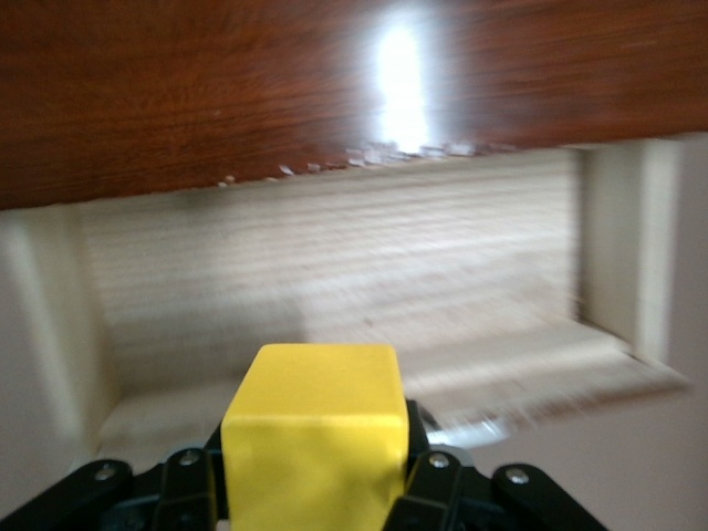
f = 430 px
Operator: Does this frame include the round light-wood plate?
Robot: no
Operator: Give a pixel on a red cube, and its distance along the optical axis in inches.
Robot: no red cube in view
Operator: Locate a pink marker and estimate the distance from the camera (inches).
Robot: not in this picture
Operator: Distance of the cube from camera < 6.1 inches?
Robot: yes
